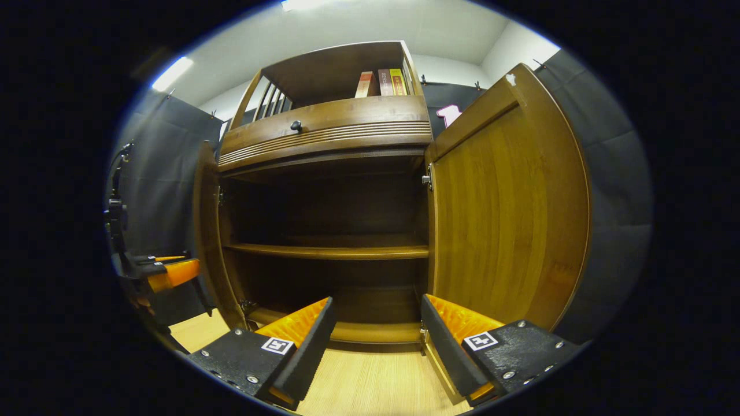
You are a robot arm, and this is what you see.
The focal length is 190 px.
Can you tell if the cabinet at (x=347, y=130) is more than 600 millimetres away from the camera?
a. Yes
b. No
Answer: b
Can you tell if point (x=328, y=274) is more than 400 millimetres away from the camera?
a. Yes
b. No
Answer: a
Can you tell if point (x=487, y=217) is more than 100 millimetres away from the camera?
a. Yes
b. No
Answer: a
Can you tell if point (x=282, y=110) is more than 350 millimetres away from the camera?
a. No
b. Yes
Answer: b
